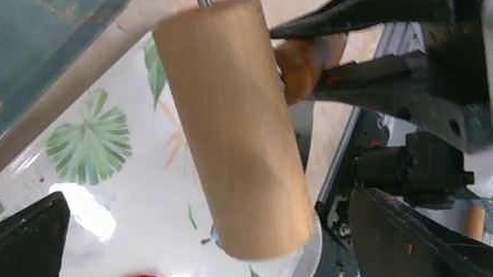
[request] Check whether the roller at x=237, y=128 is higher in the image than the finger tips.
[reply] yes
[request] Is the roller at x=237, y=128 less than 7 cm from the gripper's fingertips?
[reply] yes
